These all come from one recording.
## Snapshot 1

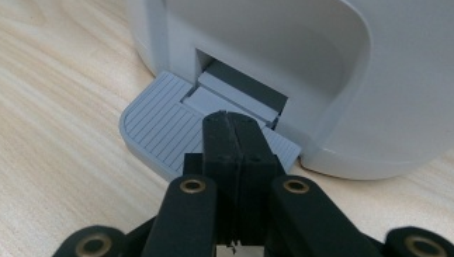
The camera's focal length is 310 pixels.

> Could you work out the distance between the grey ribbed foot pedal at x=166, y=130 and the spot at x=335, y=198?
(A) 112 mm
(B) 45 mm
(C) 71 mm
C
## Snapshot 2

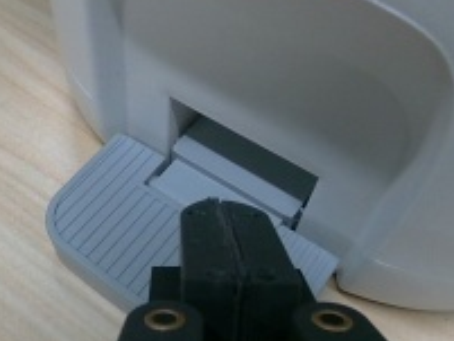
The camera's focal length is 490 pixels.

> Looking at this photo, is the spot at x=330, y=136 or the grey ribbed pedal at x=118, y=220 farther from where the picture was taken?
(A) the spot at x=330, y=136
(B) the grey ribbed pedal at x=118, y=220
B
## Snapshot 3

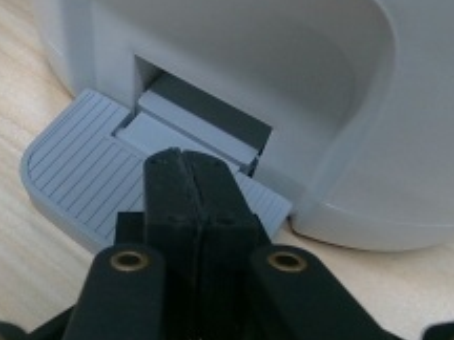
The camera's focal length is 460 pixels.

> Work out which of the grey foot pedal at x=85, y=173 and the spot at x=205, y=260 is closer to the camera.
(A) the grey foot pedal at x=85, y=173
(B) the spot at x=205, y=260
B
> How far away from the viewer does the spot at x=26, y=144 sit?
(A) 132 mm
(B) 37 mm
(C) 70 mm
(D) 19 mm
A
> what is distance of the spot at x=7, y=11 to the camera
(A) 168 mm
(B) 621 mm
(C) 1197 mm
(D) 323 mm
A
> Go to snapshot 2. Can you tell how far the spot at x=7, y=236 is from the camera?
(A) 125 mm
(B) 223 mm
A
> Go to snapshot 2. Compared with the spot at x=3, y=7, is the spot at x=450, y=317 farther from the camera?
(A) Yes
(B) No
B
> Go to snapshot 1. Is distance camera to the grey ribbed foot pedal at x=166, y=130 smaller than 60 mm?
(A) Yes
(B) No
B
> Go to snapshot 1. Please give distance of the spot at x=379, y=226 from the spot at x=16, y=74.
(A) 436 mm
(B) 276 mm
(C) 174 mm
C
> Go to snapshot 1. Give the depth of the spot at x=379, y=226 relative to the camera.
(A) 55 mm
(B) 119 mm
B
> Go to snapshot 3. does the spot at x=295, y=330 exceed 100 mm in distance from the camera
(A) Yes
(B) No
B
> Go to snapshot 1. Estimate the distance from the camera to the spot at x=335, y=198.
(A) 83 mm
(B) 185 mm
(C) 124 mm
C
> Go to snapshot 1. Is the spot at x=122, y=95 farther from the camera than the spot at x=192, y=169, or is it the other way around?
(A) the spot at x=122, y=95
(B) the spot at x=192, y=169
A
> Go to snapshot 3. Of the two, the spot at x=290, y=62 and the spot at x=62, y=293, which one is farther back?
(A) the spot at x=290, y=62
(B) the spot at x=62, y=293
B
